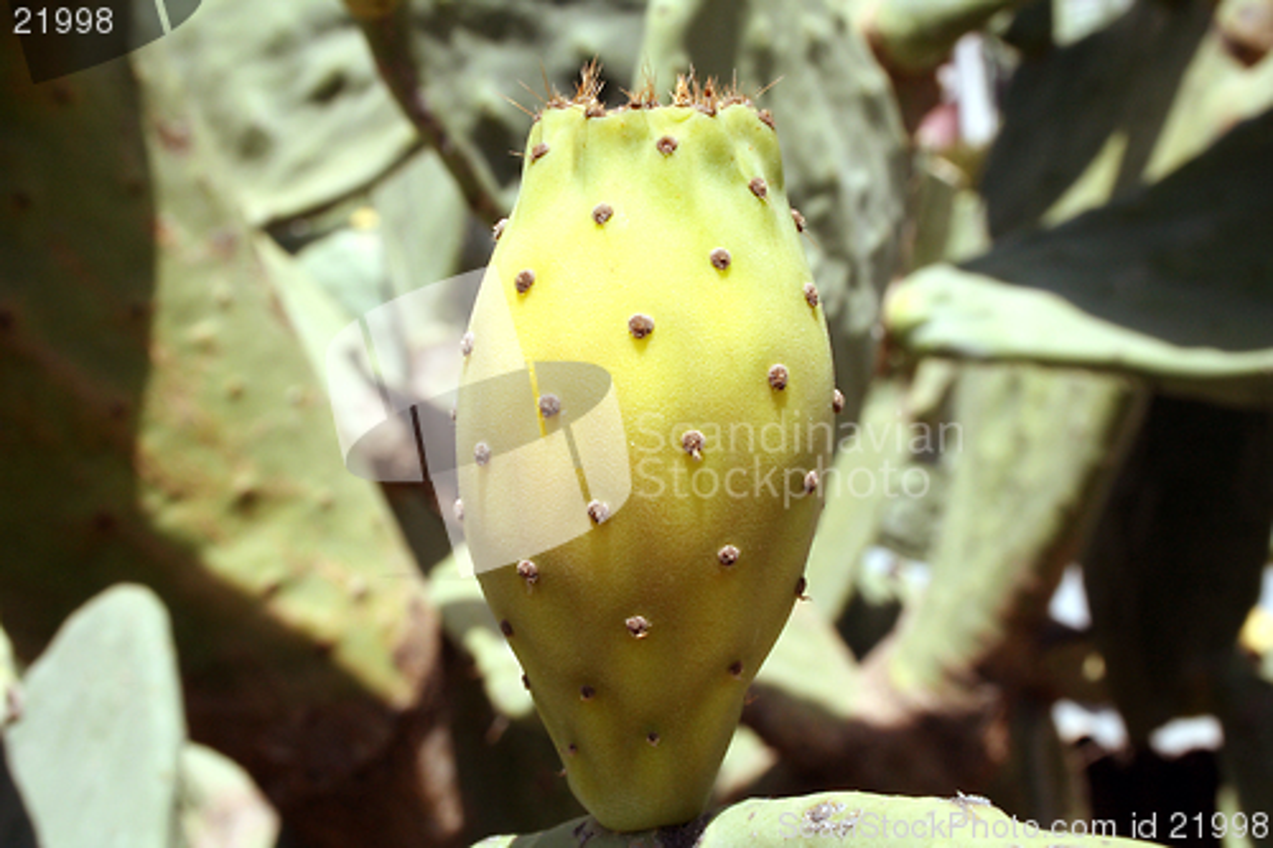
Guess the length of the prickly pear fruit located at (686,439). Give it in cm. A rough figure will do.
8
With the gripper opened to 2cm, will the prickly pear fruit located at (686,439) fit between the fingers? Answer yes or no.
no
